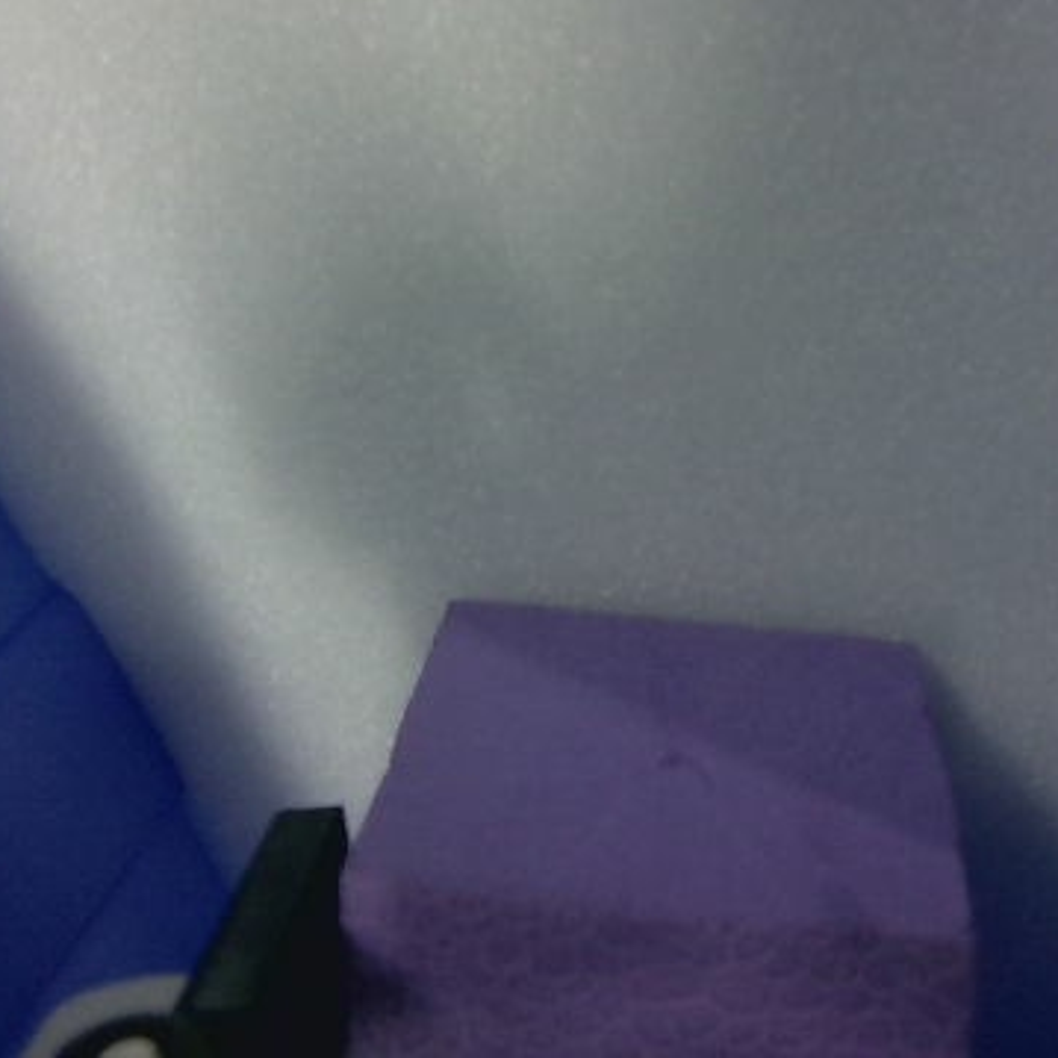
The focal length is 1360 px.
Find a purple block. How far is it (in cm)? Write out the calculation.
Position in the image: (670, 823)
Edges: (363, 831), (956, 831)
Apparent size = 956 - 363 = 593 px
Real size ≈ 5.7 cm
Depth = focal length · real size / apparent size = 1360 · 5.7 / 593 = 13.1 cm
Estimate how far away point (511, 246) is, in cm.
16.4
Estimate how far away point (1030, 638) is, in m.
0.17
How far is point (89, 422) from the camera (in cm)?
17.2
